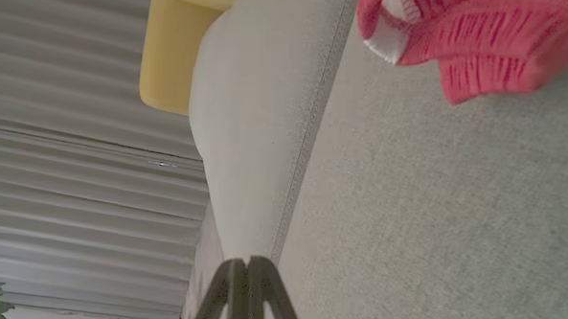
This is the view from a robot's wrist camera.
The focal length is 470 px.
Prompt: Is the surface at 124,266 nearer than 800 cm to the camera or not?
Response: yes

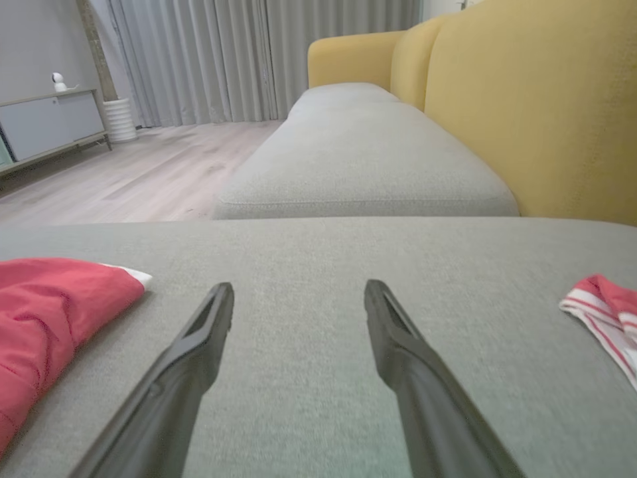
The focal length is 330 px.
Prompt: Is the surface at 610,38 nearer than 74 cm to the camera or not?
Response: yes

